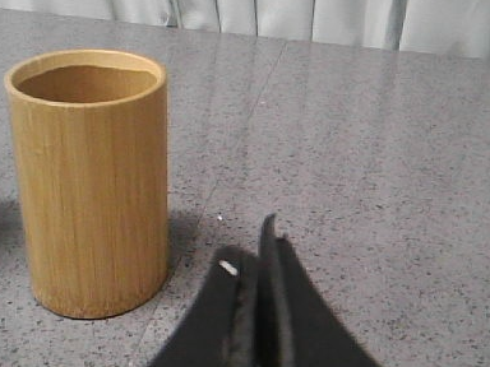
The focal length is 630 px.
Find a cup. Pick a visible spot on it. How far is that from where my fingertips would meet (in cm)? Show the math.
Where the fingertips would meet: at (259, 292), depth ~ 11.7 cm
Cup: at (87, 108), depth ~ 29.7 cm
Forward = object depth - fingertip depth = 29.7 - 11.7 = 18.0 cm
Right of the fingertips ~ -7.7 cm
Down from the fingertips ~ -3.7 cm
Straight-line distance = sqrt(forward**2 + right**2 + down**2) = sqrt(18.0**2 + (-7.7)**2 + (-3.7)**2) = 19.9 cm
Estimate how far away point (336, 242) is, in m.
0.421
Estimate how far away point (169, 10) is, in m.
0.815
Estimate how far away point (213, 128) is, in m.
0.567
